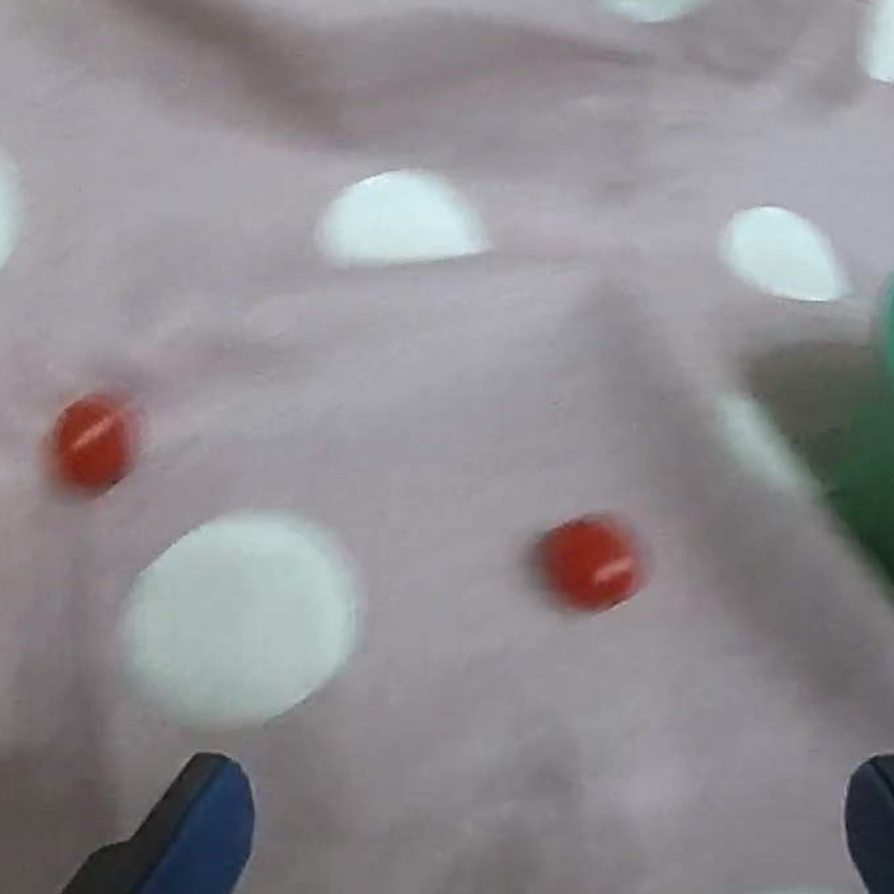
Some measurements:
**Give your best guess for how wide the tiny red fruit at (589,555) is. (Unit: cm) Round it. Write numbers in words.**
Three centimetres.

**Depth-wise, the pink cloth or the tiny red fruit at (589,555): which comes first?**
The tiny red fruit.

